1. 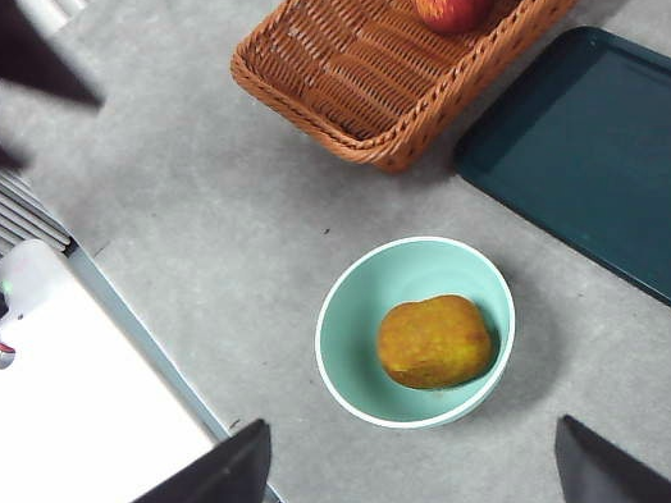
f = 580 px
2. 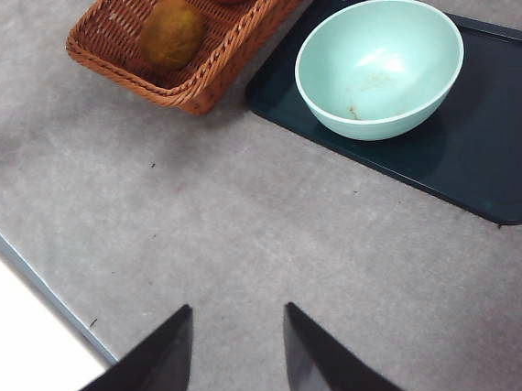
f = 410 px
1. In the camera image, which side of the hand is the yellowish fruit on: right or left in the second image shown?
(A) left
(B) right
A
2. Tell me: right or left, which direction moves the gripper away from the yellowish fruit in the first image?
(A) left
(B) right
A
